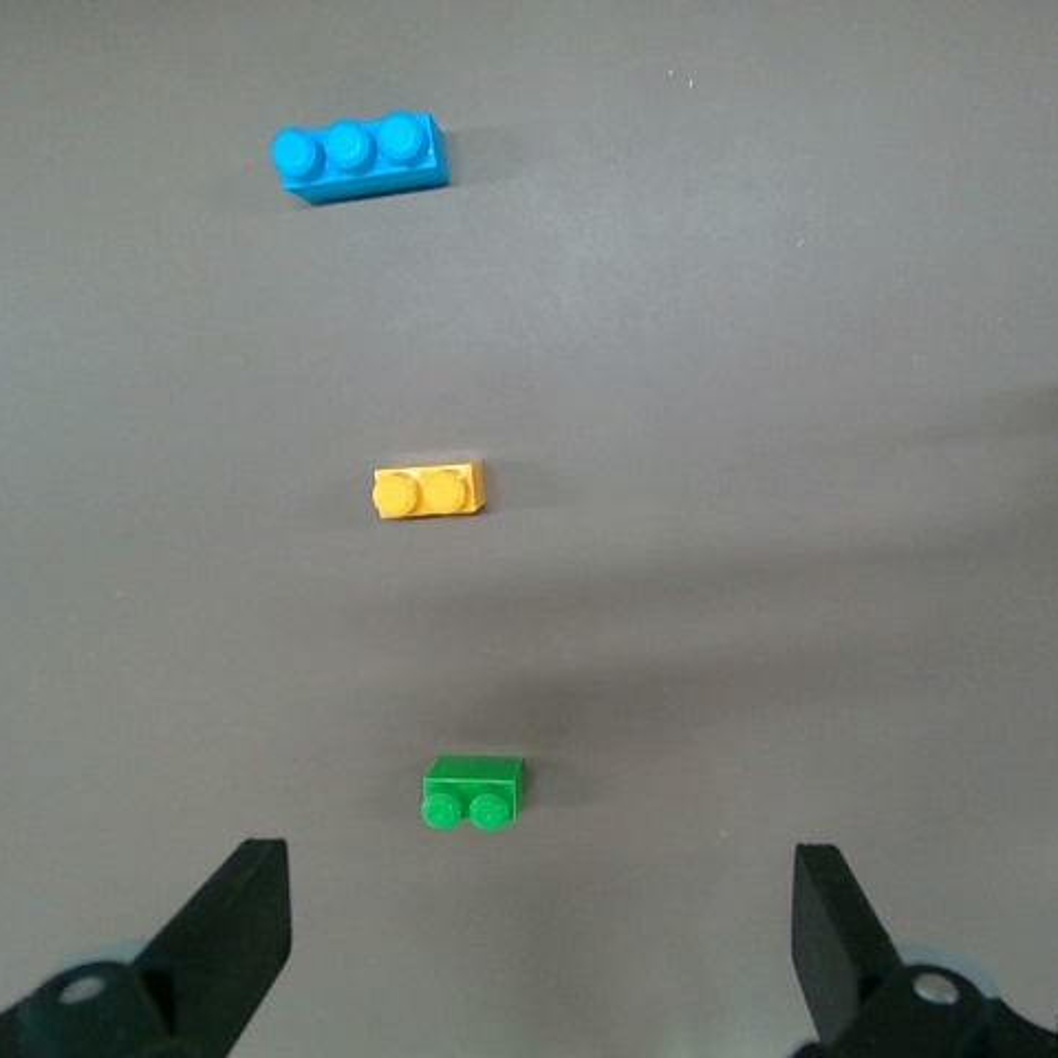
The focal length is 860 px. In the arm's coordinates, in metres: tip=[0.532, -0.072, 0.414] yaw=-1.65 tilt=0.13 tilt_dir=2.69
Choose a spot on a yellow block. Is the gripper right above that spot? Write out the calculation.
Yellow block: at (428, 490)
Going straight down, the gripper lands at: (613, 500)
Error right in the image ≈ -0.114 m
Error up in the image ≈ 0.016 m
Image right, in the arm's axes = (cos(yaw), sin(yaw)) = (cos(-1.65), sin(-1.65)) = (-0.079, -0.997)
Image up, in the arm's axes = (-sin(yaw), cos(yaw)) = (0.997, -0.079)
Move = error right * image right + error up * image up = -0.114 * (-0.079, -0.997) + 0.016 * (0.997, -0.079) = (0.025, 0.112) m
Target = tip + move = (0.532, -0.072) + (0.025, 0.112) = (0.557, 0.040) m
Distance to move = sqrt(0.025^2 + 0.112^2) = 0.115 m
Lined up (within 0.02 m)? 0.115 >= 0.02, so no
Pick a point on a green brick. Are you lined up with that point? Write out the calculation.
Green brick: at (472, 792)
Going straight down, the gripper lands at: (613, 500)
Error right in the image ≈ -0.097 m
Error up in the image ≈ -0.190 m
Image right, in the arm's axes = (cos(yaw), sin(yaw)) = (cos(-1.65), sin(-1.65)) = (-0.079, -0.997)
Image up, in the arm's axes = (-sin(yaw), cos(yaw)) = (0.997, -0.079)
Move = error right * image right + error up * image up = -0.097 * (-0.079, -0.997) + (-0.190) * (0.997, -0.079) = (-0.182, 0.112) m
Target = tip + move = (0.532, -0.072) + (-0.182, 0.112) = (0.350, 0.040) m
Distance to move = sqrt((-0.182)^2 + 0.112^2) = 0.214 m
Lined up (within 0.02 m)? 0.214 >= 0.02, so no
